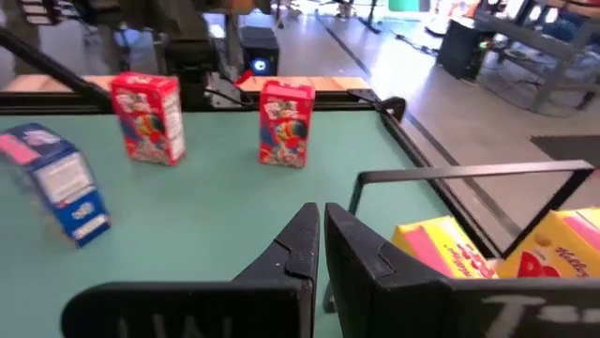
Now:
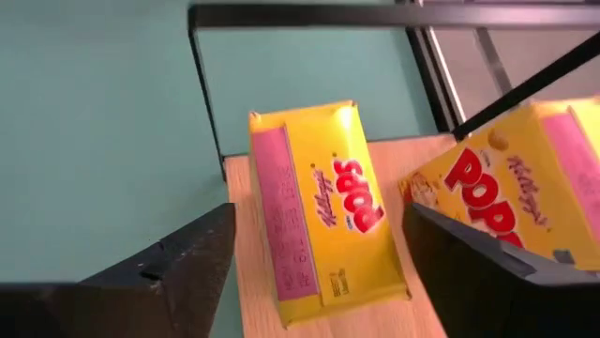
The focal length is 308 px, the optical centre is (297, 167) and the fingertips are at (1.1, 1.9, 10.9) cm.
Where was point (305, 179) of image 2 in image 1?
[444, 253]
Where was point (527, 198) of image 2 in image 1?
[582, 274]
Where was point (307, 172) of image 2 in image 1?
[444, 249]
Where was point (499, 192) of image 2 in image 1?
[560, 276]
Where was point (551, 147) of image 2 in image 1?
[579, 235]
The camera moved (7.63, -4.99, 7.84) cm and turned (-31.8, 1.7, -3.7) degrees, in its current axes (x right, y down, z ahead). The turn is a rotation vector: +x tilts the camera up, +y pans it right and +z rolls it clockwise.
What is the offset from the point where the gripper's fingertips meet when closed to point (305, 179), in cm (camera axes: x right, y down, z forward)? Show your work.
Match in image 1: (444, 253)
Lens distortion: small
Corrected for the turn = (444, 253) rotated by (31.8, -1.7, 3.7) degrees = (432, 87)
Disparity in x = 432 − 305 = 127 px
Pixels from centre = 432 − 297 = 135 px
Depth = (focal length × move right − pixels from centre × move ahead) ÷ disparity = (308 × 7.63 − 135 × 7.84) ÷ 127 = (2350.04 − 1058.4) ÷ 127 = 1291.64 ÷ 127 = 10.2 cm
Right of the camera = (x − centre x) × depth ÷ focal length = (305 − 297) × 10.2 ÷ 308 = 0.3 cm
Down from the camera = (y − centre y) × depth ÷ focal length = (179 − 167) × 10.2 ÷ 308 = 0.4 cm
Offset = (right, down, depth) − fingertips = (0.3, 0.4, 10.2) − (1.1, 1.9, 10.9) = (-0.8, -1.5, -0.7) cm
Between the fingers? maybe
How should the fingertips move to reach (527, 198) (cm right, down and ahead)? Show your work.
Match in image 1: (582, 274)
Lens distortion: small
Corrected for the turn = (582, 274) rotated by (31.8, -1.7, 3.7) degrees = (552, 114)
Disparity in y = 114 − 198 = -84 px
Pixels from centre = 114 − 167 = -53 px
Depth = (focal length × move down − pixels from centre × move ahead) ÷ disparity = (308 × (-4.99) − (-53) × 7.84) ÷ (-84) = (-1536.92 − (-415.52)) ÷ (-84) = -1121.4 ÷ (-84) = 13.4 cm
Right of the camera ≈ 10.2 cm
Down from the camera ≈ 1.4 cm
Offset = (right, down, depth) − fingertips = (10.2, 1.4, 13.4) − (1.1, 1.9, 10.9) = (9.1, -0.5, 2.5) cm
Between the fingers? no
